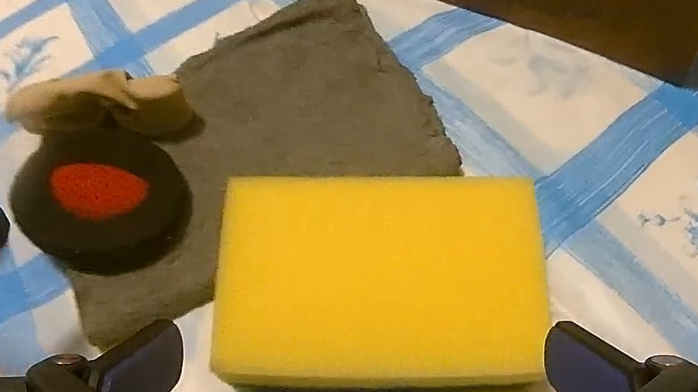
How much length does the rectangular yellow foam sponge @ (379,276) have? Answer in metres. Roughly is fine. 0.11 m
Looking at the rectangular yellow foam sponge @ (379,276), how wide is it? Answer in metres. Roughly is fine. 0.07 m
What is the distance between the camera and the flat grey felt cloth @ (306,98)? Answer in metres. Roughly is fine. 0.27 m
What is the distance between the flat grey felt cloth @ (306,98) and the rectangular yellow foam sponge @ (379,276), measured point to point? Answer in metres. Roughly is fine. 0.12 m
